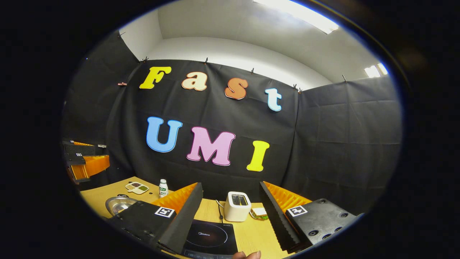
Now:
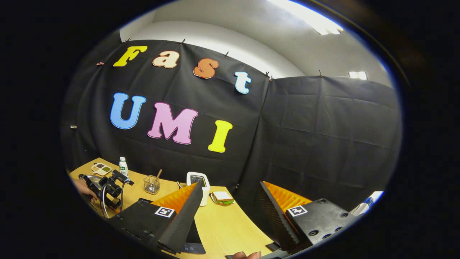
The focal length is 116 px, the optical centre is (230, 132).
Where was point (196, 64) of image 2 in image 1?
[226, 85]
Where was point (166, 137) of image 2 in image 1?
[206, 160]
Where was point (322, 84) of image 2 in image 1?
[348, 90]
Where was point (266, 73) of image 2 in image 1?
[294, 86]
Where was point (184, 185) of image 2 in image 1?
[224, 204]
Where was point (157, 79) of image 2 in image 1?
[189, 102]
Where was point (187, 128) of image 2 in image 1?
[226, 151]
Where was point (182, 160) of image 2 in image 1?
[222, 181]
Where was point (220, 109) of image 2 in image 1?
[256, 129]
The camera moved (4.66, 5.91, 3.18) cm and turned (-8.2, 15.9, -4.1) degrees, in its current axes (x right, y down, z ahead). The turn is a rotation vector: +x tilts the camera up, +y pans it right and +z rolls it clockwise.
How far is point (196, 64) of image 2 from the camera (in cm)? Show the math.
Same point in image 1: (226, 85)
Lens distortion: too large to triangulate
Depth ≈ 92.4 cm
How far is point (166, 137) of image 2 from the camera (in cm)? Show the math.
Same point in image 1: (206, 160)
Lens distortion: too large to triangulate
Depth ≈ 84.5 cm
